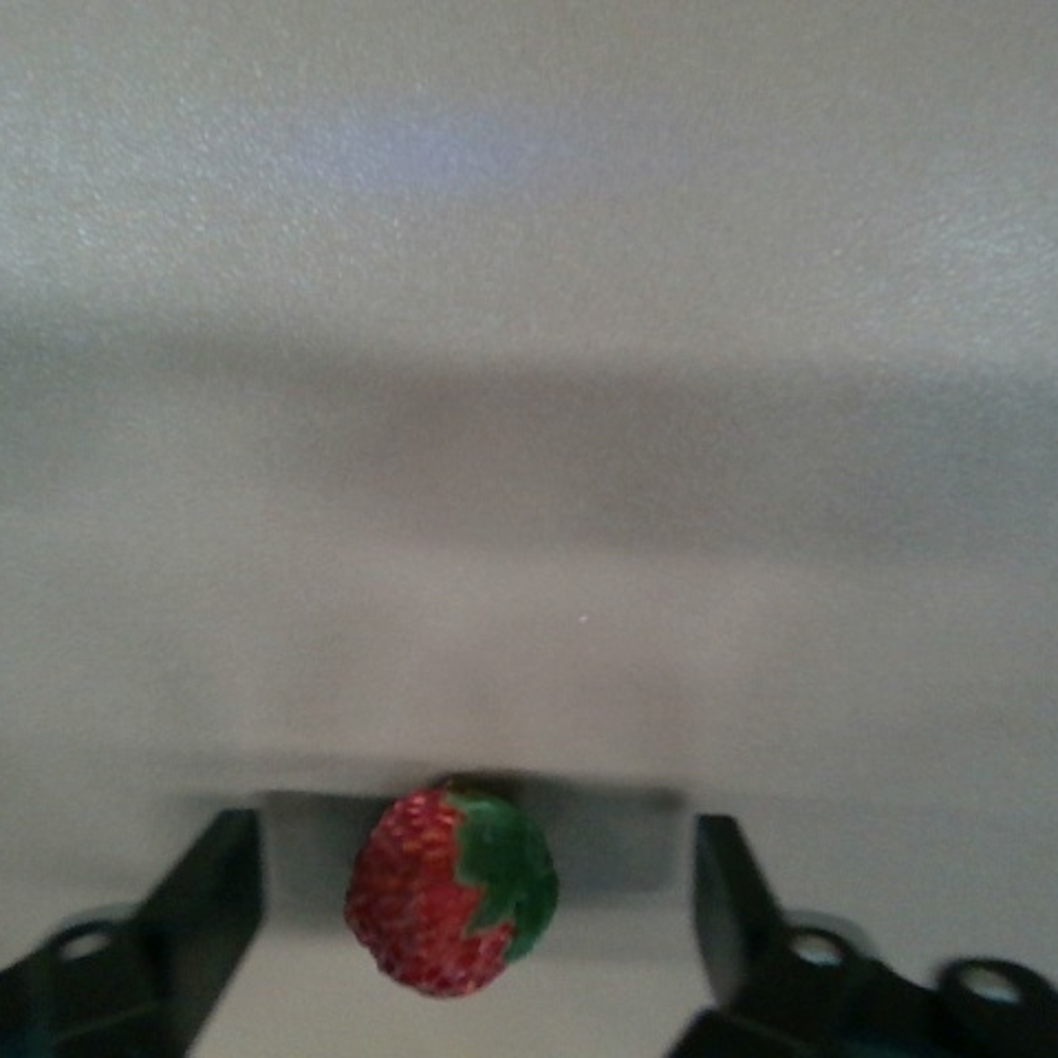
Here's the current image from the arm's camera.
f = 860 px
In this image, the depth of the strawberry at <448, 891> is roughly 134 millimetres.
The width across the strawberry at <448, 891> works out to 33 millimetres.
